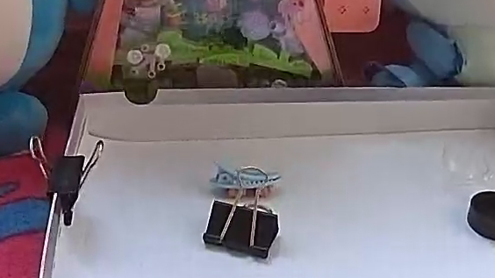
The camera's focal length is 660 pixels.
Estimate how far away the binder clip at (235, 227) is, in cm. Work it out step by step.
Actual span ≈ 3.6 cm
Edge pixels: (206, 221), (277, 236)
Span in pixels = √((277 - 206)² + (236 - 221)²) = 73 px
Depth = focal length · actual span / span in pixels = 660 · 3.6 / 73 = 32.5 cm
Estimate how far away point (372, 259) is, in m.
0.32
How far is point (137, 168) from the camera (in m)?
0.37
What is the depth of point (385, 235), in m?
0.34
